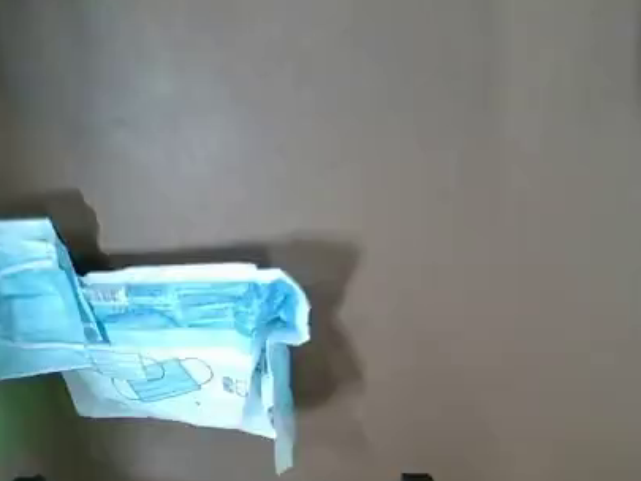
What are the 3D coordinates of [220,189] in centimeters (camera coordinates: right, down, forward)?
(-5.8, -2.9, 35.0)

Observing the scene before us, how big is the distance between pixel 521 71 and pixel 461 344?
159mm

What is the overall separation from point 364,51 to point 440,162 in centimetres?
6.6

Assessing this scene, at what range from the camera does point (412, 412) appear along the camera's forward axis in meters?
0.402

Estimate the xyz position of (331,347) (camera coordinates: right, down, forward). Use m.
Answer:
(0.006, 0.068, 0.391)

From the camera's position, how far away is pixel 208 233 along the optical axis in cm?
36.8

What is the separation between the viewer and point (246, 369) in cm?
37.1

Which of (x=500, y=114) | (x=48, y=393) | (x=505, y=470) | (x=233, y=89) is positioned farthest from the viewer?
(x=48, y=393)

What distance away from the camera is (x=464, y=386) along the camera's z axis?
382mm

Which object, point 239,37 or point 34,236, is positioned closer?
point 239,37

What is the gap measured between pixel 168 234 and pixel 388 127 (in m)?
0.152

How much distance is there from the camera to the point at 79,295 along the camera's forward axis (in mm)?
382

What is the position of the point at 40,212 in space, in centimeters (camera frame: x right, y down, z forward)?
(-18.5, -1.8, 38.9)

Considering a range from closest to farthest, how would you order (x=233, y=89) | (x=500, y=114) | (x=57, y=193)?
(x=500, y=114) → (x=233, y=89) → (x=57, y=193)

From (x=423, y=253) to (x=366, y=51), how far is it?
0.371 feet

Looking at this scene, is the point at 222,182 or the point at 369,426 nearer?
the point at 222,182

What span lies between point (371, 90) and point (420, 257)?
9.6 centimetres

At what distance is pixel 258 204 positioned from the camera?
1.150ft

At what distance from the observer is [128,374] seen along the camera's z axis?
40.1 centimetres

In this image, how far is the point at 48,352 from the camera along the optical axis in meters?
0.392

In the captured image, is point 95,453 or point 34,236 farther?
point 95,453

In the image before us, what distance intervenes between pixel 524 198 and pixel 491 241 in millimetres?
29

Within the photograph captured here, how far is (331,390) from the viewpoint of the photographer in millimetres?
409
